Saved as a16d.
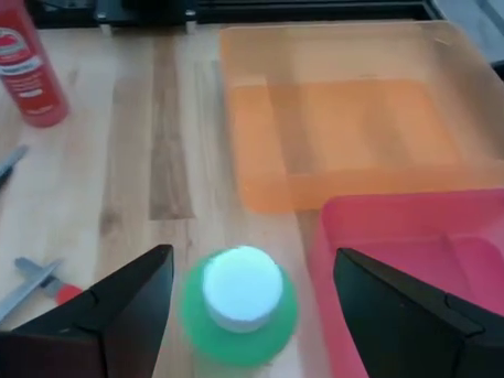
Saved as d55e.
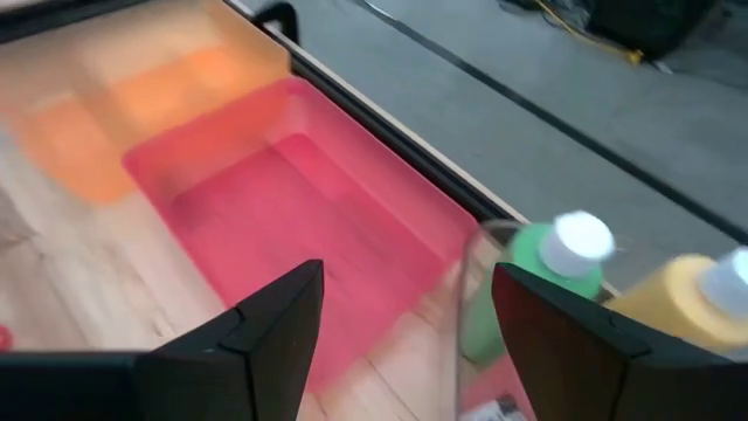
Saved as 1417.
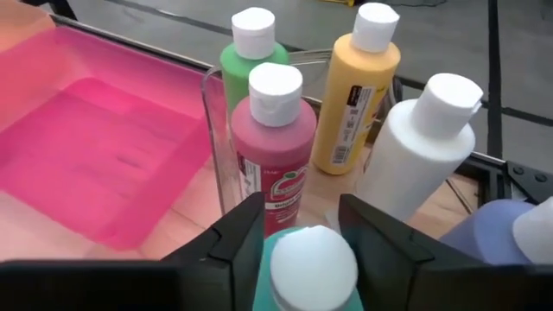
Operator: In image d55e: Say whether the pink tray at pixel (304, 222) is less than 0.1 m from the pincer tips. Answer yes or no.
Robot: no
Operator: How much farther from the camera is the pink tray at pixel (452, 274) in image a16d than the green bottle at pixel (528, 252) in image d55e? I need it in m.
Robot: 0.095 m
